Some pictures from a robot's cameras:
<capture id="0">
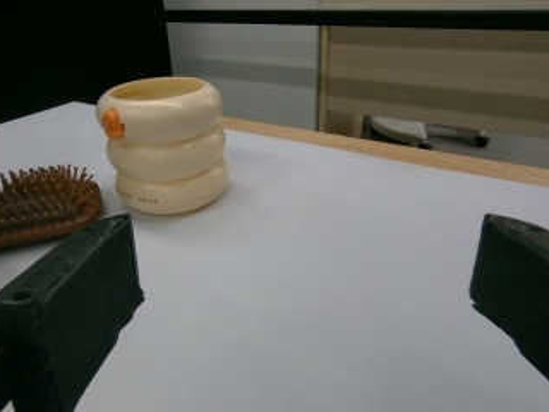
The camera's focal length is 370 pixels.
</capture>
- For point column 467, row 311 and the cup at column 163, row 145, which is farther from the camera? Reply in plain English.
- Looks like the cup at column 163, row 145.
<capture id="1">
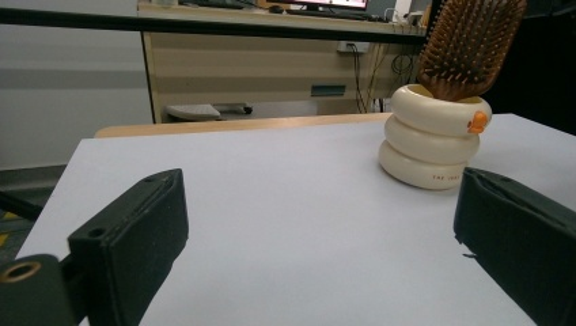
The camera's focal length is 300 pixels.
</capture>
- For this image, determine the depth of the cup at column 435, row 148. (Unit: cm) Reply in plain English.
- Approximately 30.3 centimeters.
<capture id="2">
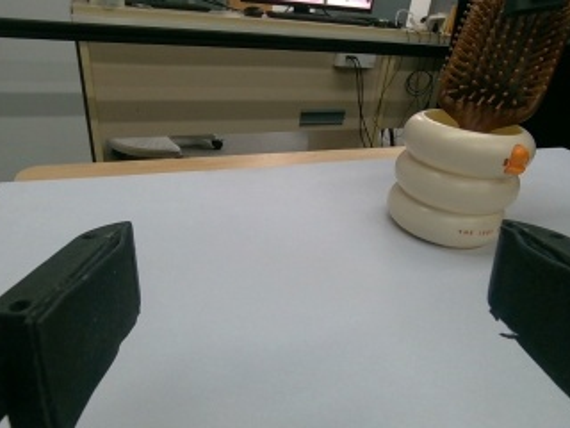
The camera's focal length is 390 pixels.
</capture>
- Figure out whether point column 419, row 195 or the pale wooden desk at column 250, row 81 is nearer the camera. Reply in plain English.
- Point column 419, row 195 is nearer.
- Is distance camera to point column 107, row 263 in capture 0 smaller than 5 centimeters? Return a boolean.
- False
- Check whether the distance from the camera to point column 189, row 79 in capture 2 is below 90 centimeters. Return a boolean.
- False
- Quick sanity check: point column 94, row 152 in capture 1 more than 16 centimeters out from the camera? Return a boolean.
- True
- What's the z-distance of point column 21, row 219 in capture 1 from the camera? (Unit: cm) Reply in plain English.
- 112.3 centimeters or so.
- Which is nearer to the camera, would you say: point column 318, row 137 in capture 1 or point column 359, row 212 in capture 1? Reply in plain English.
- Point column 359, row 212 in capture 1 sits closer.
